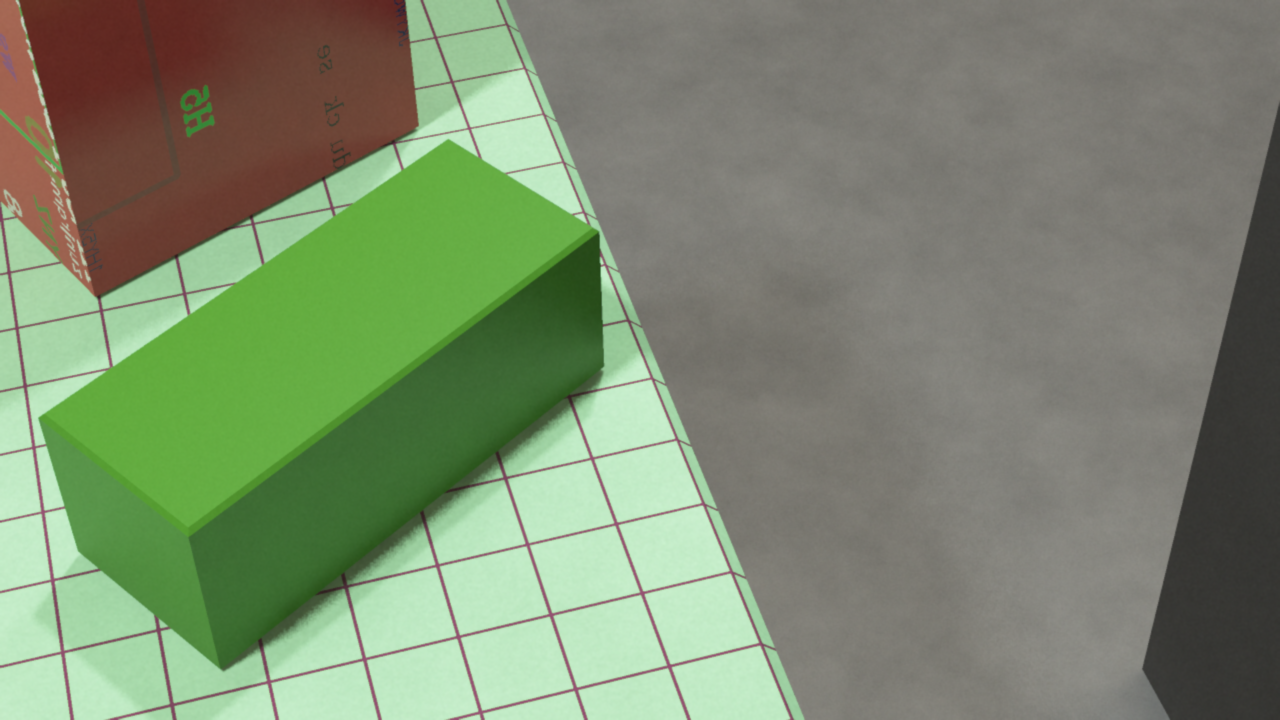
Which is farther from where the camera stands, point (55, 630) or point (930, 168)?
point (930, 168)

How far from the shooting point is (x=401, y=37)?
1.144 feet

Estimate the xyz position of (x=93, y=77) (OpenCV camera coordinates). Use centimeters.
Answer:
(-7.5, -3.9, 31.3)

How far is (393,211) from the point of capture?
308 millimetres

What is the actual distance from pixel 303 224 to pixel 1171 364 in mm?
977

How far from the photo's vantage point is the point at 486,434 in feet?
1.01

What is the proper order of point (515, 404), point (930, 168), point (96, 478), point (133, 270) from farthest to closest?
point (930, 168) → point (133, 270) → point (515, 404) → point (96, 478)

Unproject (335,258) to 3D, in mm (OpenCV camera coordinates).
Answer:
(-41, -14, 302)

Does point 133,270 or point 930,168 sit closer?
point 133,270

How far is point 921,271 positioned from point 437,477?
3.382ft

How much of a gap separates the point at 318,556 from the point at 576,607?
1.34 inches

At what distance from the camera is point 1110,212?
4.427ft

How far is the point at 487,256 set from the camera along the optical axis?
302 mm

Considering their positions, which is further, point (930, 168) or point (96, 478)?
point (930, 168)

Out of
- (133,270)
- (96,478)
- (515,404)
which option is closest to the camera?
(96,478)

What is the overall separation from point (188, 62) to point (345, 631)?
0.285 feet

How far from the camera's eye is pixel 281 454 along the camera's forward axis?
0.911 feet

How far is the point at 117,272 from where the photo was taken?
1.103ft

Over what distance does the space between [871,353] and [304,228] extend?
3.087 ft

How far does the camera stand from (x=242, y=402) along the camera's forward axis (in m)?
0.28

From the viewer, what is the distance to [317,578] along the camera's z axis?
295 mm

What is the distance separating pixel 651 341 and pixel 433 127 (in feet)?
3.01

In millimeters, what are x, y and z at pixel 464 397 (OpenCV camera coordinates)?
(-23, 5, 301)
